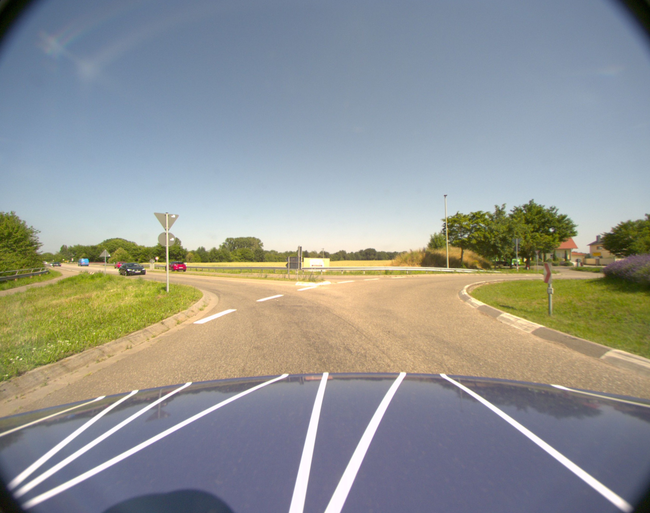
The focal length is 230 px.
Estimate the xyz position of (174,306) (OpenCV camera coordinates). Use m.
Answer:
(-5.18, 1.60, 7.79)

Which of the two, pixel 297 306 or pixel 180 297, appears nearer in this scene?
pixel 297 306

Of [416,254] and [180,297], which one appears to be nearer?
[180,297]

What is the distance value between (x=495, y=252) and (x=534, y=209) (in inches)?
516

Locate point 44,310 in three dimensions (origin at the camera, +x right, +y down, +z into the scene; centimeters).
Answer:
(-950, 174, 768)

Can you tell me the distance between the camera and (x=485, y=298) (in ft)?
28.5

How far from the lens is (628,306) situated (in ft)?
18.3

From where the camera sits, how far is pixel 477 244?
26682 millimetres

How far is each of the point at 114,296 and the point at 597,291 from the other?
58.2ft

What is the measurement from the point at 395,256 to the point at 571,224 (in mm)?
23739

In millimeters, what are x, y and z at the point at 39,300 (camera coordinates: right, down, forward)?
(-14028, 2042, 11170)

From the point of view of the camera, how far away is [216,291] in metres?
12.8

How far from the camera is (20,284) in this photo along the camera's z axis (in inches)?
701

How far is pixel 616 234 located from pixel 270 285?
6295cm

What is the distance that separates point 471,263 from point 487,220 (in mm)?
9667

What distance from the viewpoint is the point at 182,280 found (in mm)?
19481

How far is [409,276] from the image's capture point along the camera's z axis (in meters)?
20.2

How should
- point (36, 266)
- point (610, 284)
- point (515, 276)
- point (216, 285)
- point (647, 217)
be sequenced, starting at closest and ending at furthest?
point (610, 284) < point (216, 285) < point (515, 276) < point (36, 266) < point (647, 217)

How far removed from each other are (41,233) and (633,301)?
170ft

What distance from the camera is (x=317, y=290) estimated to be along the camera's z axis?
39.0ft

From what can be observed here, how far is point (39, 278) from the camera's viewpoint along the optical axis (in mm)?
22870

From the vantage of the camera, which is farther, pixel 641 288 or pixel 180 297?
pixel 180 297

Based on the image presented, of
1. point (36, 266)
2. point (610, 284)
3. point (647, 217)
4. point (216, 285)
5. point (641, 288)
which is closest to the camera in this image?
point (641, 288)
